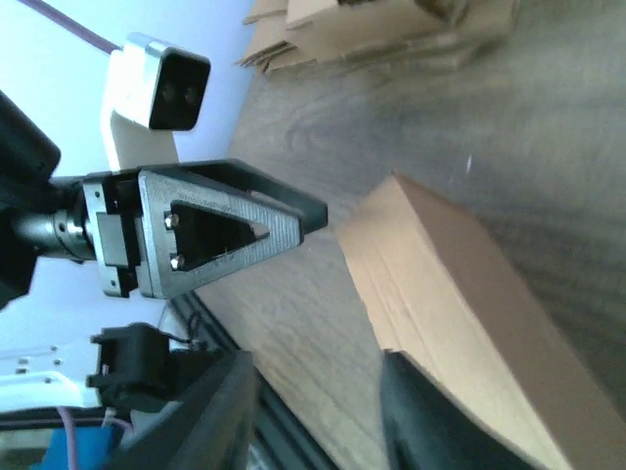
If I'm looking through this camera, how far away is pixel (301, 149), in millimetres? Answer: about 483 mm
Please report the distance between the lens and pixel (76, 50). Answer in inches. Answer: about 23.4 in
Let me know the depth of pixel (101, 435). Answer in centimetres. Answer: about 81.2 cm
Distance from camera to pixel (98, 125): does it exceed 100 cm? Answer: no
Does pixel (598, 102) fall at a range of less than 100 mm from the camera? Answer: no
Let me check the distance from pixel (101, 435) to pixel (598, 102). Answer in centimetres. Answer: about 99.5 cm
